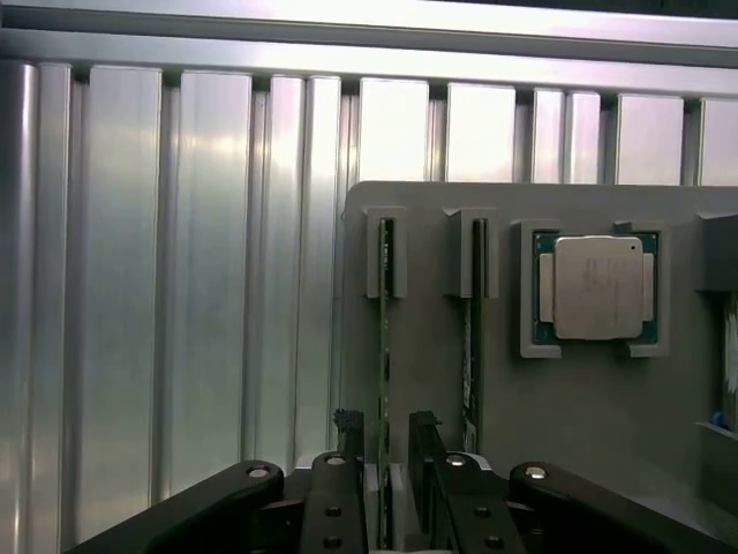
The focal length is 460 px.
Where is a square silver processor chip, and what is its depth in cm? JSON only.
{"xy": [594, 290], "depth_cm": 18.7}
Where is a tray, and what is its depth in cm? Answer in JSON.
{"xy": [578, 428], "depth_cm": 20.2}
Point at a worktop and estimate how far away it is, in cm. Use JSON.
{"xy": [206, 290], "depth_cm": 20.3}
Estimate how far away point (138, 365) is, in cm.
20.2
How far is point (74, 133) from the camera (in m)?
0.201
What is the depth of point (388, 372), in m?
0.191
